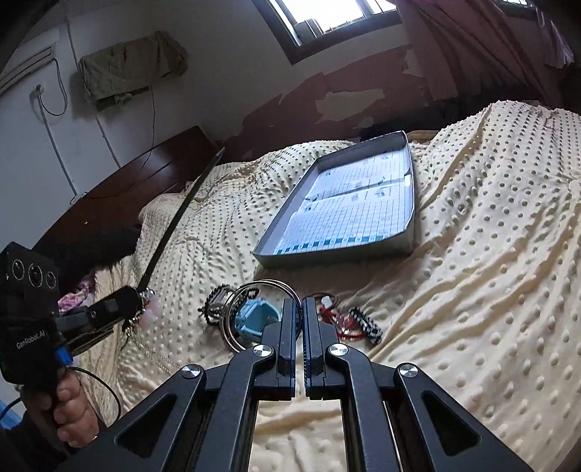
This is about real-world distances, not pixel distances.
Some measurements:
From the spot at pixel (279, 164) to the spot at pixel (256, 139) it is 957 mm.
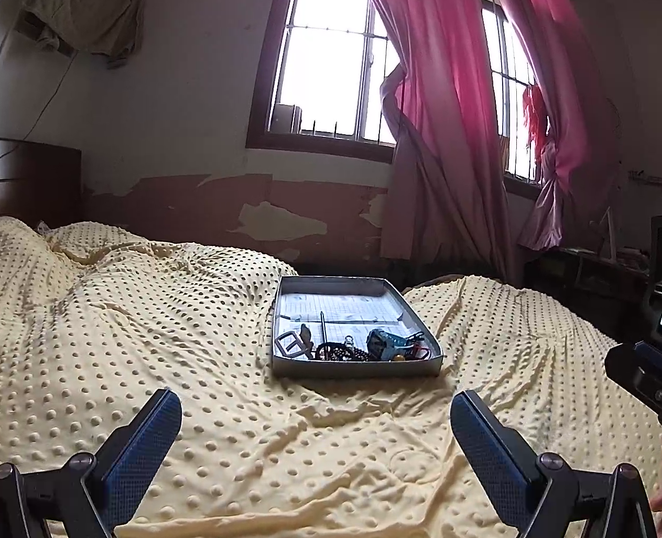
From the spot at pixel (269, 132) to the spot at pixel (573, 377) it is 1371 mm.
